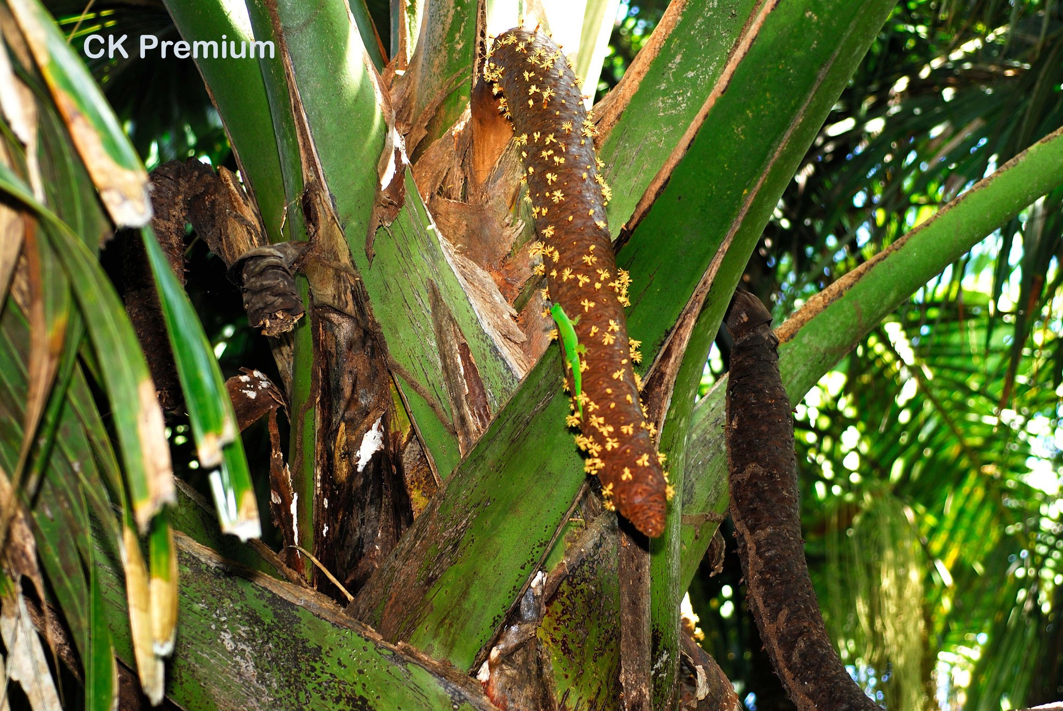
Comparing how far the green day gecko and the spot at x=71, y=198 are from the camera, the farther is the green day gecko.
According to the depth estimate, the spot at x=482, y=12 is 6.8 ft from the camera.
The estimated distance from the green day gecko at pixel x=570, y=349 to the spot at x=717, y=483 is 2.0 ft.
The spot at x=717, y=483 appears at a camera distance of 6.7 ft.
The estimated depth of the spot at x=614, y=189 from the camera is 5.9 ft.
